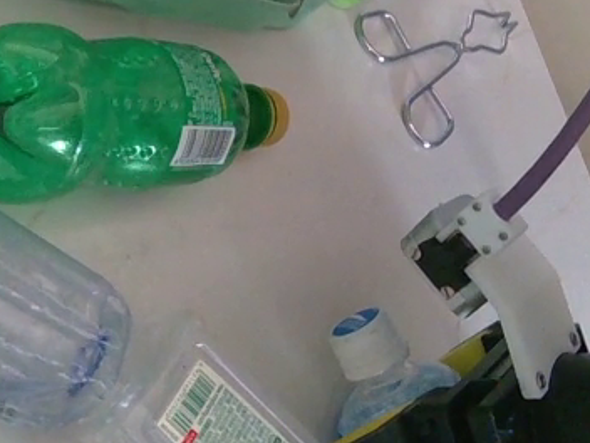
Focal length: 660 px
### what sideways move puts the gripper in line with the green bottle at (98, 114)? Roughly is fine. Answer in a sentence.
The horizontal offset in the image from the tool tip to the green bottle at (98, 114) is 62 mm left.

### Looking down the gripper's axis, how far ahead of the tips is the green bottle at (98, 114)? Roughly is fine. Answer in a sentence.
Looking down the gripper's axis, the fingertips are behind the green bottle at (98, 114) by 135 mm.

